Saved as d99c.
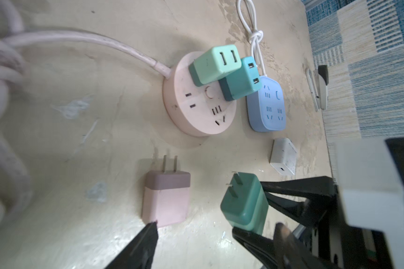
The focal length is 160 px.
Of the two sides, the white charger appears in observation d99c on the right.
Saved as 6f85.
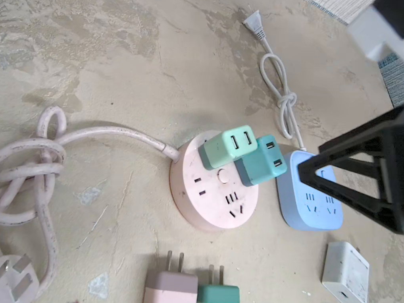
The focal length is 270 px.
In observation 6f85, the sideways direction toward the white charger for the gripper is right.
